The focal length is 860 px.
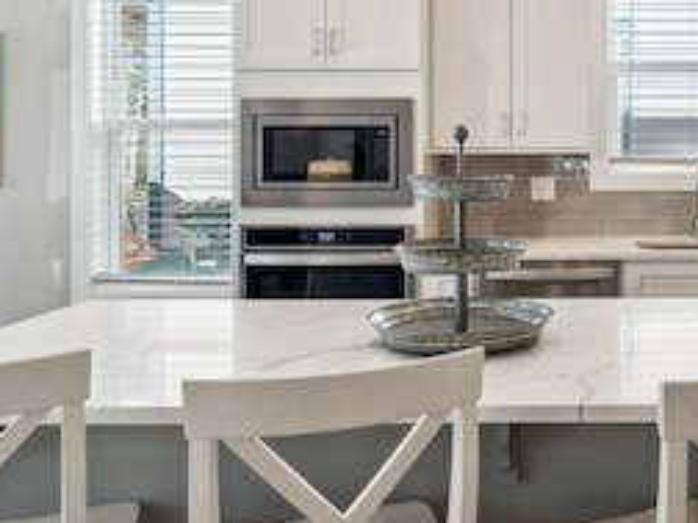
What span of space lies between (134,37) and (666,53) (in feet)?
8.54

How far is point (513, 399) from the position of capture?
57.5 inches

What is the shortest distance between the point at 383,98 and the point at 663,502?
9.02 ft

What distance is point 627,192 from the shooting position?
4.02 m

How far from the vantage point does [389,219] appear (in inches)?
142

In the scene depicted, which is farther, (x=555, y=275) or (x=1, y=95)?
(x=1, y=95)

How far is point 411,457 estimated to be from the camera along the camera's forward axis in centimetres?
124

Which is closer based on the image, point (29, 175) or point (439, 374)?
point (439, 374)

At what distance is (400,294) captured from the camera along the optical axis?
143 inches

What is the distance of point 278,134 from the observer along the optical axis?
3720mm

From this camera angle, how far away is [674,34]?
3.92 m

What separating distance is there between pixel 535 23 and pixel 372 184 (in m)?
1.03

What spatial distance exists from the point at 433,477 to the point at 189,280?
2.86 m

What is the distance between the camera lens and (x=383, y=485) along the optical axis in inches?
48.5

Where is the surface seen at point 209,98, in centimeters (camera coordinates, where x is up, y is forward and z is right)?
(81, 440, -65)

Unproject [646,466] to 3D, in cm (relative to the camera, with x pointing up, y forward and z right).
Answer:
(-42, 171, 61)

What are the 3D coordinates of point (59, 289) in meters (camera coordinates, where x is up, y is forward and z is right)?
(-0.11, 4.67, -1.34)

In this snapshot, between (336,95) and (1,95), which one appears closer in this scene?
(336,95)

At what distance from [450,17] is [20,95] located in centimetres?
218

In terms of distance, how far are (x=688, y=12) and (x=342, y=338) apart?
288 centimetres

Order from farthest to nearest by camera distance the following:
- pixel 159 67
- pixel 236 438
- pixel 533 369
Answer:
1. pixel 159 67
2. pixel 533 369
3. pixel 236 438

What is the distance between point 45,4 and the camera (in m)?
4.52

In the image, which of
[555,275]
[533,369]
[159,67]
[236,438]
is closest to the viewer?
[236,438]
